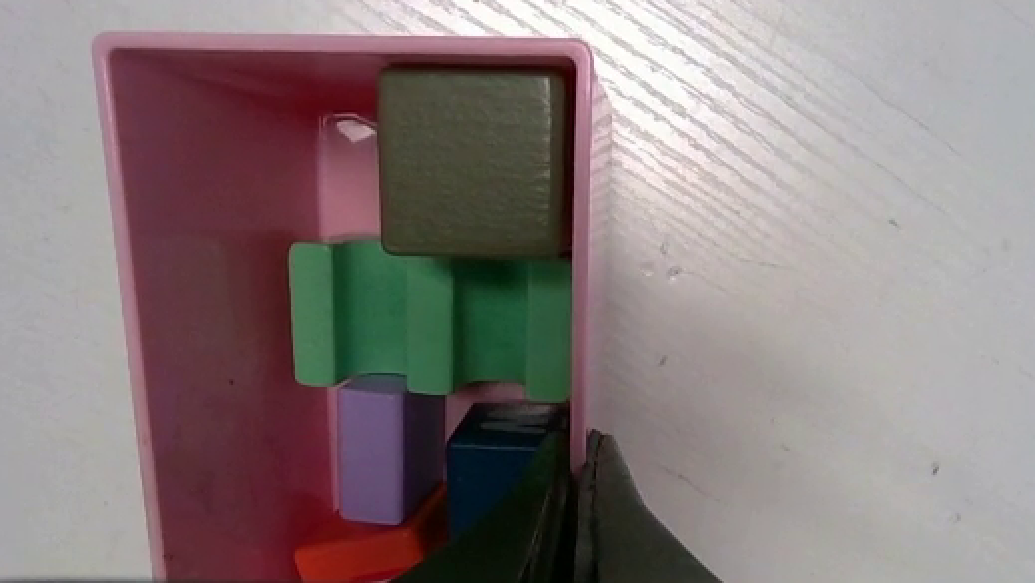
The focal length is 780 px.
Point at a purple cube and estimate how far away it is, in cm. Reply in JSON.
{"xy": [389, 426], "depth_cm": 16.2}
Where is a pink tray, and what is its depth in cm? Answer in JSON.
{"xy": [230, 160], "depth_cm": 14.3}
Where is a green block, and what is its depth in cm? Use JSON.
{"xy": [447, 324], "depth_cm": 15.7}
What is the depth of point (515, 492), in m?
0.112
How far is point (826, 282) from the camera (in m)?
0.199
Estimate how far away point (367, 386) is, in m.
0.162
